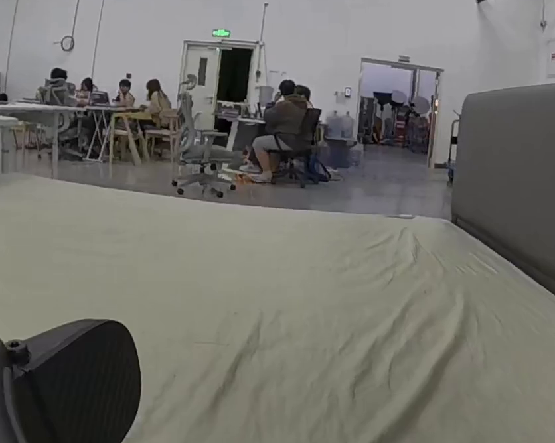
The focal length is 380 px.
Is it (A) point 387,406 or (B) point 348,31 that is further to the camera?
(B) point 348,31

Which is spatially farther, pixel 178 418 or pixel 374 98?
pixel 374 98

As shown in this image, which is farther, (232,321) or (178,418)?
(232,321)

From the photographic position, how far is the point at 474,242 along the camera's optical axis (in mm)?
1125

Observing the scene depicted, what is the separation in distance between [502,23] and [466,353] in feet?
27.701

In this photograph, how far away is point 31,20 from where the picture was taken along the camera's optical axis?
256.20 inches

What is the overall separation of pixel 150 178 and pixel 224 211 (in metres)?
3.273

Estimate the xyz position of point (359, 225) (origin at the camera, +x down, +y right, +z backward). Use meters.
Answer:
(0.019, 0.283, -1.297)

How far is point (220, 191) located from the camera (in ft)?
12.379

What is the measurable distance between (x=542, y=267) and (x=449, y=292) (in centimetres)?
27.2

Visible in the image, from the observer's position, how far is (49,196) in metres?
1.289

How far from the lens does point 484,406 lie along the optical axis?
43.2 cm

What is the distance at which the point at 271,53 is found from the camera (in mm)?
6690

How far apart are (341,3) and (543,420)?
750.8cm

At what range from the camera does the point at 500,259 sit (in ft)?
3.177

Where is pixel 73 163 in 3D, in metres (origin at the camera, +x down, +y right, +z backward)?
(-0.643, -2.787, -4.676)

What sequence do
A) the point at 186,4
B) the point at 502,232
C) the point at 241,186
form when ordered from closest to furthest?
the point at 502,232 < the point at 241,186 < the point at 186,4

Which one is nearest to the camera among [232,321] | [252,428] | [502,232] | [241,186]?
[252,428]

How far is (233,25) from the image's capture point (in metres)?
6.543

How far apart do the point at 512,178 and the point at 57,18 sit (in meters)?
8.791

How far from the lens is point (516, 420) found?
1.294 ft

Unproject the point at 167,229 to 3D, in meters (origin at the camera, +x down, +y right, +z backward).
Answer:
(0.031, -0.334, -1.134)

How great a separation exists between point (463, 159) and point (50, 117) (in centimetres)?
287.2
